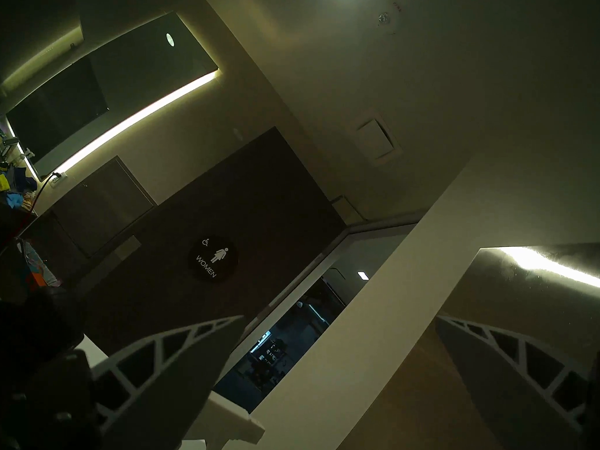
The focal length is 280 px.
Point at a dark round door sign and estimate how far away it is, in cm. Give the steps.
Location: (212, 257)
Edge pixels: (189, 253), (237, 264)
Size in the image = sqrt((237 - 189)^2 + (264 - 253)^2) = 49 px
Real size ≈ 29.0 cm
Depth = focal length * real size / size in the image = 280 * 29.0 / 49 = 165.7 cm
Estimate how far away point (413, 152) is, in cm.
167.8
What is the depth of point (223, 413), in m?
0.163
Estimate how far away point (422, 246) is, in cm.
63.3
